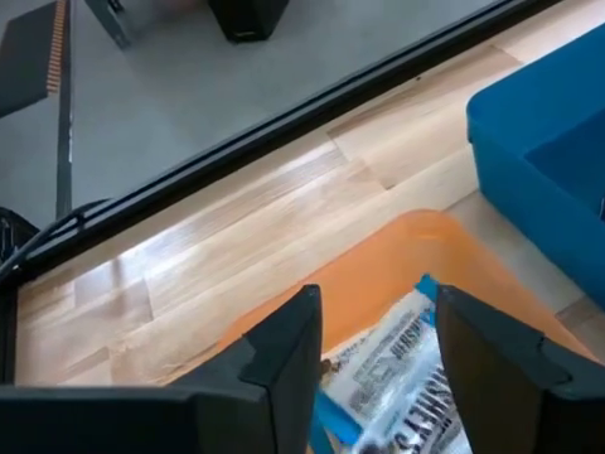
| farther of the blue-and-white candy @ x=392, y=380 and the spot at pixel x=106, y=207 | the spot at pixel x=106, y=207 |
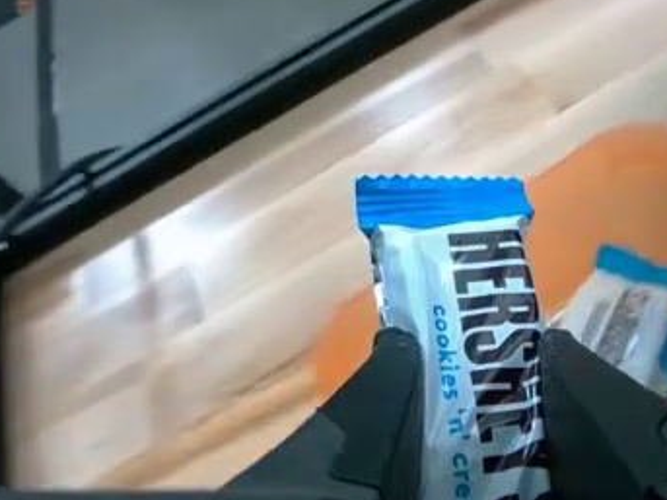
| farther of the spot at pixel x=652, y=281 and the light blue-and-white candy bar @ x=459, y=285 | the spot at pixel x=652, y=281 |
